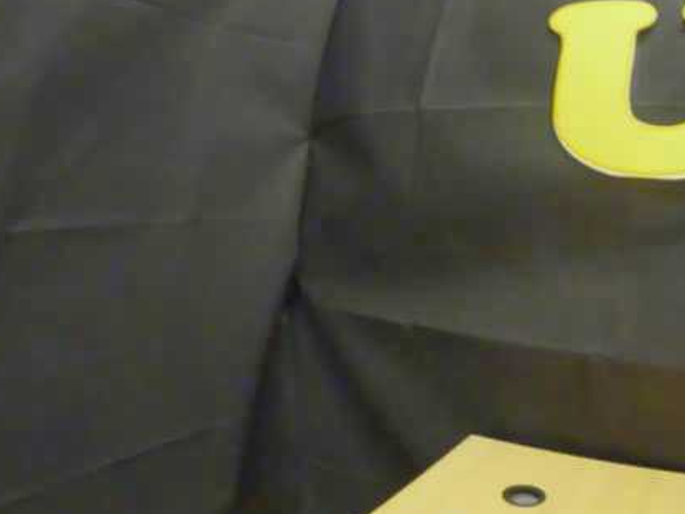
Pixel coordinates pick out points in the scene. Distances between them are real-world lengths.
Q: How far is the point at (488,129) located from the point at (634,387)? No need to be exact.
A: approx. 535 mm
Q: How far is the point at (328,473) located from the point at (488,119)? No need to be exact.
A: approx. 854 mm
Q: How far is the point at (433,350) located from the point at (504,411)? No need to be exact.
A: approx. 168 mm
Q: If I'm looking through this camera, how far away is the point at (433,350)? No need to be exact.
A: approx. 875 mm
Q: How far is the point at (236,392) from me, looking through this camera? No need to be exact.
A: approx. 989 mm
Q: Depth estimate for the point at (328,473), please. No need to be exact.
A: approx. 1053 mm
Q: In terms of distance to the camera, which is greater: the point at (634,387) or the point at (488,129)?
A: the point at (488,129)
